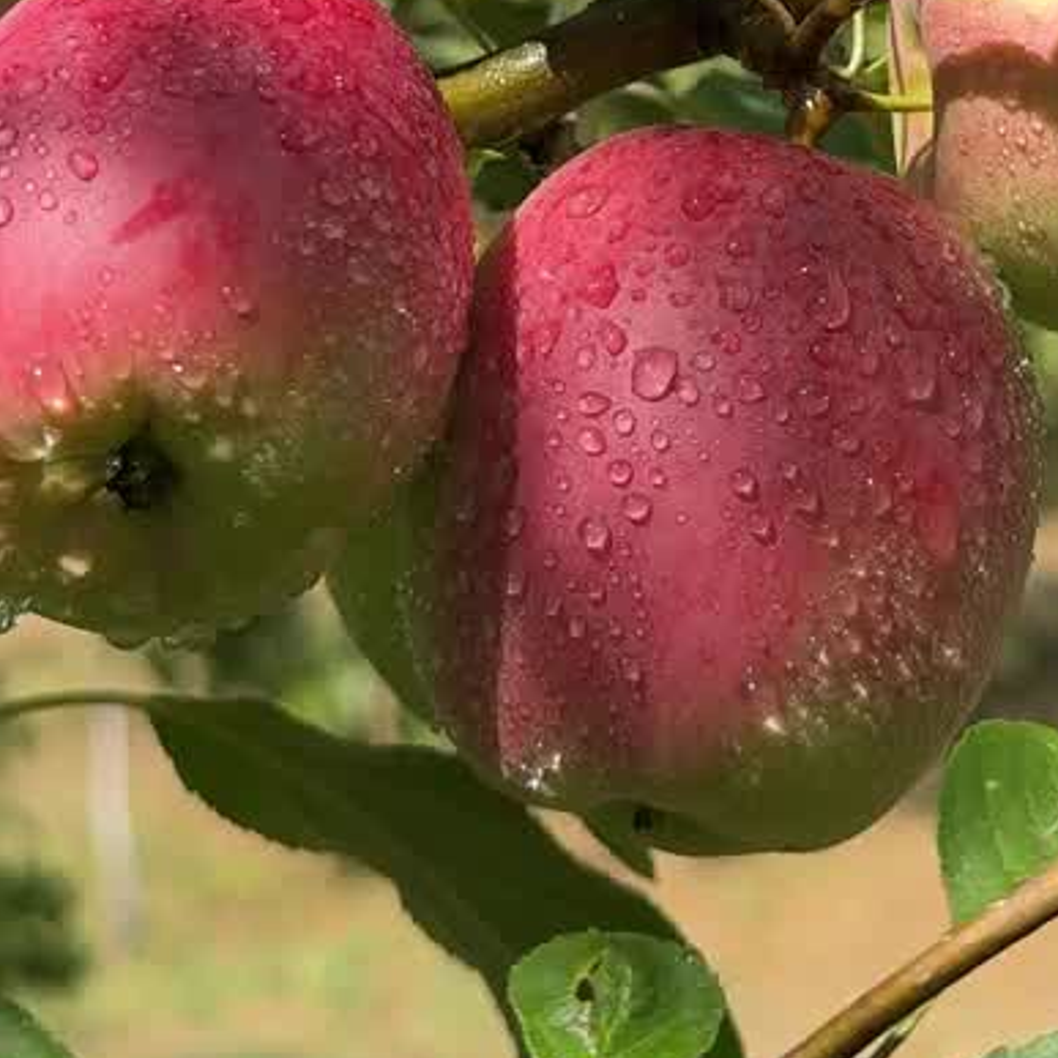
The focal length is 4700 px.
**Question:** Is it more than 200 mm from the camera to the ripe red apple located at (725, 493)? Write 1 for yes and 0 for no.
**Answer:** 1

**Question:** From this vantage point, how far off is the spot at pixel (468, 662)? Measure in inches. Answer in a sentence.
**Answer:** The camera is separated from the spot at pixel (468, 662) by 18.1 in.

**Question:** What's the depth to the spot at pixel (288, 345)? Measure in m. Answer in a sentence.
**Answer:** The range from the camera to the spot at pixel (288, 345) is 0.431 m.

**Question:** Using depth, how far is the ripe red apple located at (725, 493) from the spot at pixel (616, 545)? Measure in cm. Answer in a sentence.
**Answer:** The real-world distance between the ripe red apple located at (725, 493) and the spot at pixel (616, 545) is approximately 1.2 cm.

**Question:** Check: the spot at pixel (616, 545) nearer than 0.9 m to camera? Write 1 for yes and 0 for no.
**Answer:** 1

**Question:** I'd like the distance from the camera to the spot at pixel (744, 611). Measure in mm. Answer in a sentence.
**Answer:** The spot at pixel (744, 611) lies at roughly 445 mm from the camera.

